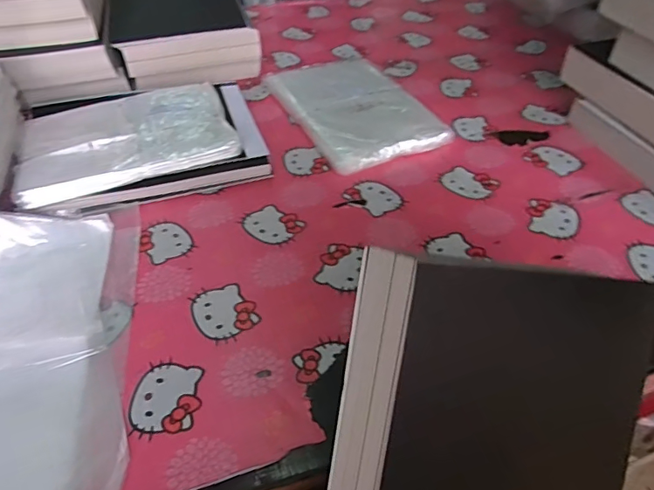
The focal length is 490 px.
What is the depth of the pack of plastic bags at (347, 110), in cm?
90.9
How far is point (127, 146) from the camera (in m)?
0.78
